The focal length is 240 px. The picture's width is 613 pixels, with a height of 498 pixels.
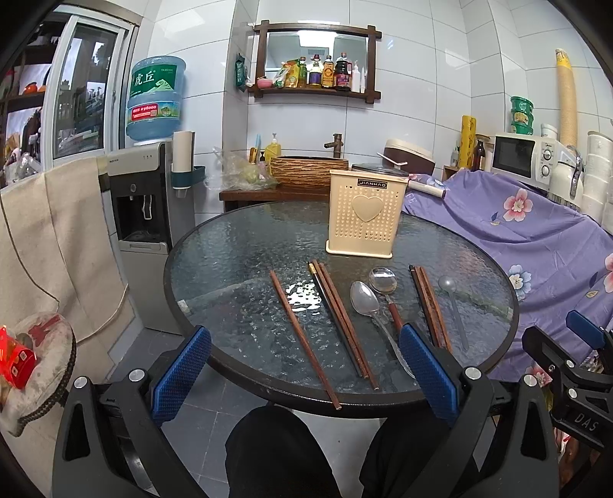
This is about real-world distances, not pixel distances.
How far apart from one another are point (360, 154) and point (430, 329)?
50.65 inches

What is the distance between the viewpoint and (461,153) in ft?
3.667

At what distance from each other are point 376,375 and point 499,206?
41.04 inches

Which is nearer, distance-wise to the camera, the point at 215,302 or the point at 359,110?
the point at 215,302

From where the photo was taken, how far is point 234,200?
1.068 metres

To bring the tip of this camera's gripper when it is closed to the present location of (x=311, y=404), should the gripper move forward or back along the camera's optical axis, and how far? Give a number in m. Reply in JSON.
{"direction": "forward", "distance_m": 0.053}

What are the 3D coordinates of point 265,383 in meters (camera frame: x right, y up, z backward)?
(-0.038, -0.118, -0.196)

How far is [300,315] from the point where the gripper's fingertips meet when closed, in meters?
0.168

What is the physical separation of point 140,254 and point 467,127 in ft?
6.228

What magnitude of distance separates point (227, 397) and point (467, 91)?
2271mm

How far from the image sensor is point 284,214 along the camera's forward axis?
689mm

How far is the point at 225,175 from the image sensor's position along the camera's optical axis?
0.989 m

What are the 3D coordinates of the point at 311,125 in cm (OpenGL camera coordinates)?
(3.0, 79.0, -124.8)

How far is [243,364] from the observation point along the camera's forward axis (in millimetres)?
213

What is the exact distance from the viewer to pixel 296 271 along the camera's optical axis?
39.4 cm

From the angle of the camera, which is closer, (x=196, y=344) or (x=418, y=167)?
(x=196, y=344)

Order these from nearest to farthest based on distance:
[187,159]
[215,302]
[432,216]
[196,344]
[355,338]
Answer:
[196,344] → [355,338] → [215,302] → [187,159] → [432,216]

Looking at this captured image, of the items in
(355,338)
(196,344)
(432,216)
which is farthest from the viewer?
(432,216)

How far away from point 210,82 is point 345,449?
1.621 meters

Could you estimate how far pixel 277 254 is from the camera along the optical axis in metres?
0.445

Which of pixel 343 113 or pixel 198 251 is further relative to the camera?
pixel 343 113

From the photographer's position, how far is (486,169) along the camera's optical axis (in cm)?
96.1

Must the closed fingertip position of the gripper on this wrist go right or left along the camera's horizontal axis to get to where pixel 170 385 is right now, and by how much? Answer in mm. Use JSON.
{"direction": "left", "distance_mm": 49}

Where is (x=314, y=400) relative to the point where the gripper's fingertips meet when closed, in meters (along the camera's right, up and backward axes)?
(0.008, -0.093, -0.051)

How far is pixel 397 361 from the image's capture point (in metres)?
0.225

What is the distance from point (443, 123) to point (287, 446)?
174.6cm

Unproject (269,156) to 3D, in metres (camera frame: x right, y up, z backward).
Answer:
(-0.214, 0.582, -1.259)
